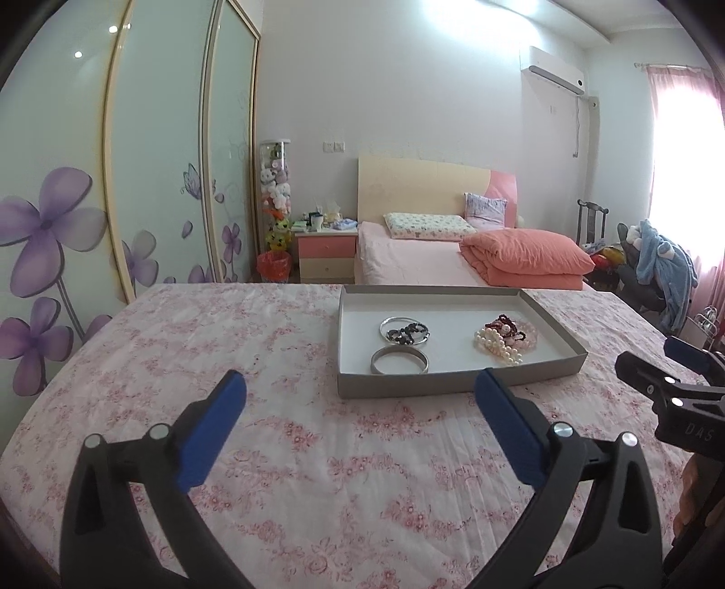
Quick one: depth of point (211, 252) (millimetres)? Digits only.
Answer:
1478
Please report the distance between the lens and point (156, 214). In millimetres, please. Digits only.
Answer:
918
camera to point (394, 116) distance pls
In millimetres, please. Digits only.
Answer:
1960
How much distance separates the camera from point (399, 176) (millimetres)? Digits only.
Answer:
2129
